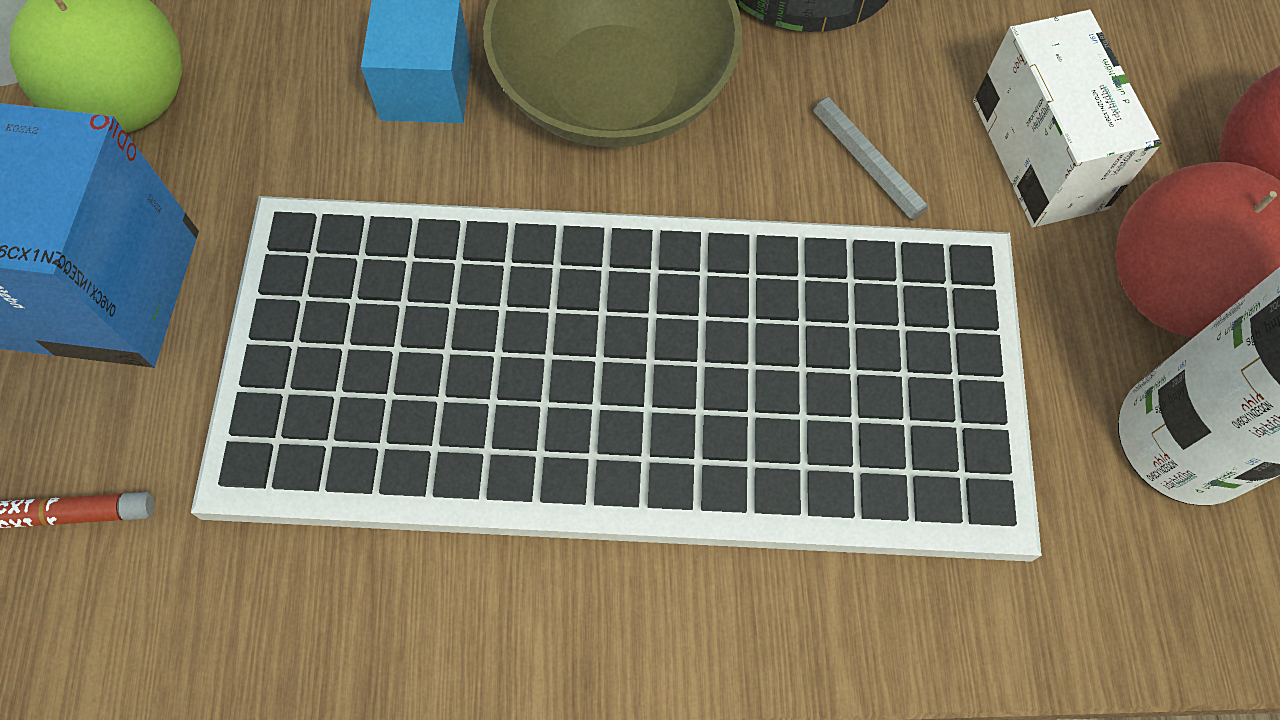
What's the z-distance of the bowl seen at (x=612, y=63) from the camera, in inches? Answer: 18.3 inches
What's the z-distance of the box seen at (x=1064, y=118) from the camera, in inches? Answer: 15.8 inches
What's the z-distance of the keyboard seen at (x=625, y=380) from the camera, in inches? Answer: 15.5 inches
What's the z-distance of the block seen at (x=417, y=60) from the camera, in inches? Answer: 16.7 inches
